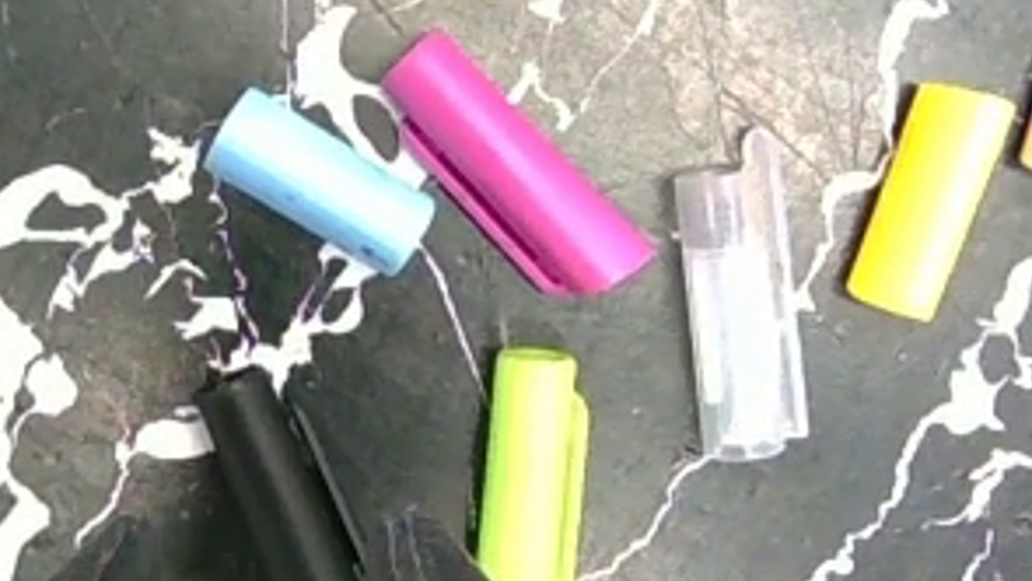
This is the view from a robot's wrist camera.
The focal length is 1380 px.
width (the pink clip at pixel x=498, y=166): 0.6 inches
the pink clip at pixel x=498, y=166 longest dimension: 1.6 inches
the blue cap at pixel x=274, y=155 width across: 0.5 inches
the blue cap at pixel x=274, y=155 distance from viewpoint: 7.2 inches
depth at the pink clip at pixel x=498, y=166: 7.1 inches
